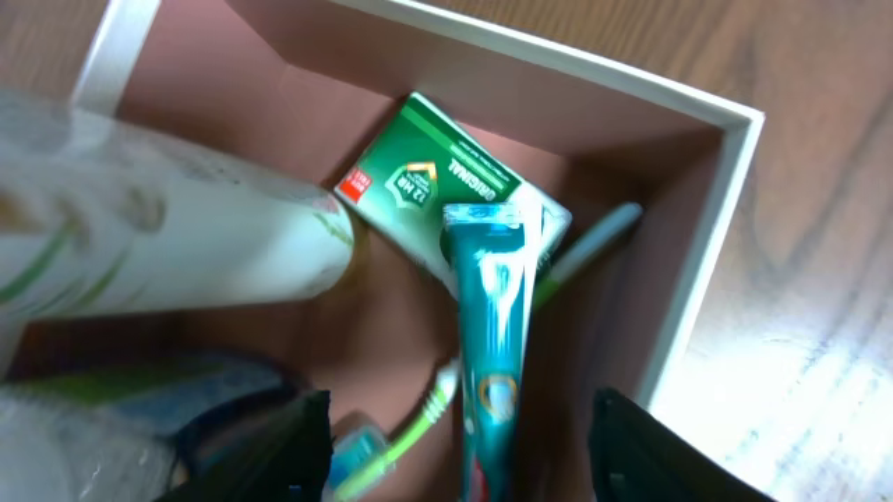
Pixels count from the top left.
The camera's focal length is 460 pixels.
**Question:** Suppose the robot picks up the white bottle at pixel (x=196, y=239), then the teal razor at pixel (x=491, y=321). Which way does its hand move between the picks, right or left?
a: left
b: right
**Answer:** b

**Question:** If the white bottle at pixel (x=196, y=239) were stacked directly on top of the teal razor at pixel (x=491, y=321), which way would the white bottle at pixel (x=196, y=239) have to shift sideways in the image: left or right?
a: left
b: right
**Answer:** b

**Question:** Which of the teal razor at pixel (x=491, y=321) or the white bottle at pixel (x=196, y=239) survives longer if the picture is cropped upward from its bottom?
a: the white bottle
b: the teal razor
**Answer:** a

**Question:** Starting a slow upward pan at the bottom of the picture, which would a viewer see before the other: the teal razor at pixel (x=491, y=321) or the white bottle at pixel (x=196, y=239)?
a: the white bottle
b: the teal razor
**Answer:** b

